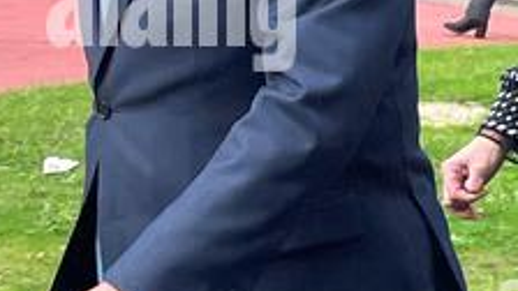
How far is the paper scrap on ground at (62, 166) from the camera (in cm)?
1035.2
